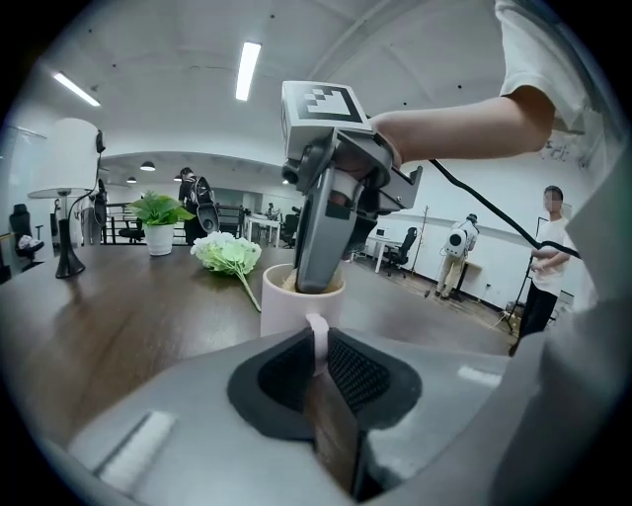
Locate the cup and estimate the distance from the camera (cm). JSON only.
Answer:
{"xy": [287, 307], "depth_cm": 11.9}

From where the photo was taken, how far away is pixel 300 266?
11.9 cm

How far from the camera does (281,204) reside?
4.72 meters

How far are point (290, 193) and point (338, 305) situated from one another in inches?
202.90

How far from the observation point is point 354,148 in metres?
0.09

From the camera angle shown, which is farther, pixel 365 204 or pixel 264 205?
pixel 264 205

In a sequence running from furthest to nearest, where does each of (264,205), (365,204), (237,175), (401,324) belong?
(264,205) > (237,175) > (401,324) > (365,204)

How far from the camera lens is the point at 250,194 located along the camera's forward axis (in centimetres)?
420.6

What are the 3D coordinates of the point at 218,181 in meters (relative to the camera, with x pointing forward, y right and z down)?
(3.591, -2.848, -2.121)

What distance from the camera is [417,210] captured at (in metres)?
3.08

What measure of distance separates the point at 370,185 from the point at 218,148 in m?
3.89

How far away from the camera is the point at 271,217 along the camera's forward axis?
3458 mm

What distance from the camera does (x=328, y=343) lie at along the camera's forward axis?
0.332ft

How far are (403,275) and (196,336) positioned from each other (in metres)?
3.68

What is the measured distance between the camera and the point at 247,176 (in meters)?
3.96

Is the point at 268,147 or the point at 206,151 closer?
the point at 206,151

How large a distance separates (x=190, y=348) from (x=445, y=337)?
0.37 meters

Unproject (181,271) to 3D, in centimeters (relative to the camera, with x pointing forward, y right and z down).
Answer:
(29.0, -33.3, 4.0)
